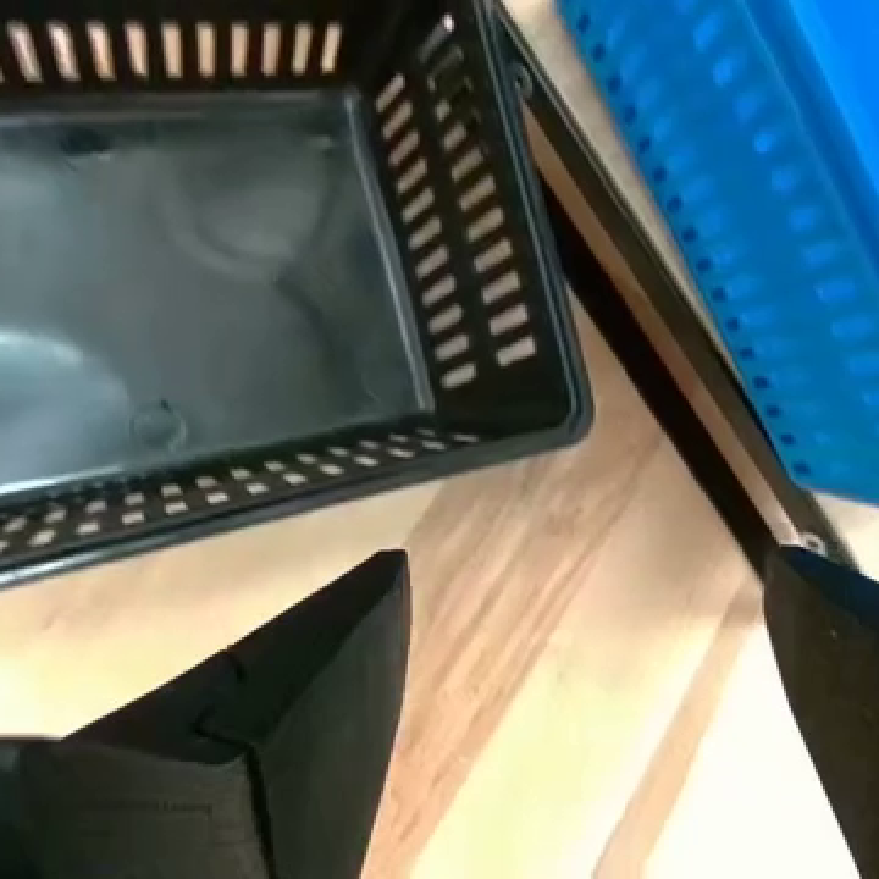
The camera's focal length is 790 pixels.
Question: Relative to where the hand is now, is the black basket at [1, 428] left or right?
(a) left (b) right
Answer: a

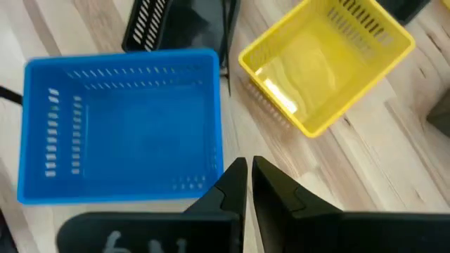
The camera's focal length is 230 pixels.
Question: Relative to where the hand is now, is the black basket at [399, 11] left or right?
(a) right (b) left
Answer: a

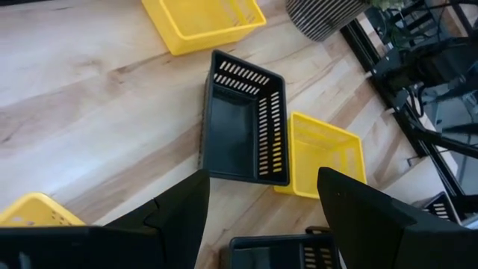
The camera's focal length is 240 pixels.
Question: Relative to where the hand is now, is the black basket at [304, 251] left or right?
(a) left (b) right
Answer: b

